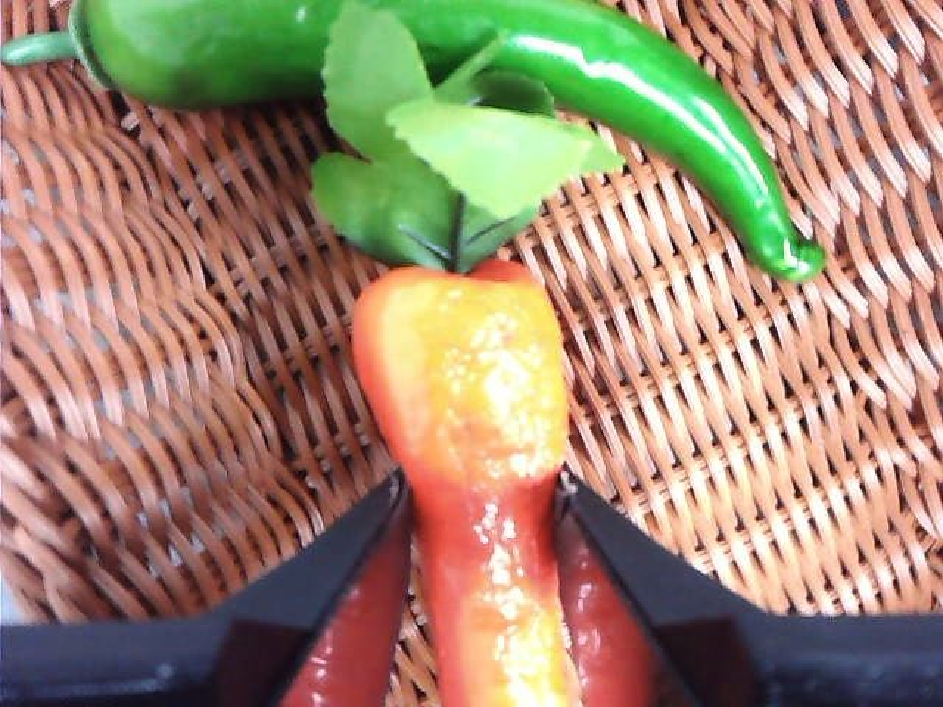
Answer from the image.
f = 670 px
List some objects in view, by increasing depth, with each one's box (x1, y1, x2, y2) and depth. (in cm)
- green chili pepper: [1, 0, 825, 281], 13.6 cm
- brown wicker basket: [0, 0, 943, 622], 13.7 cm

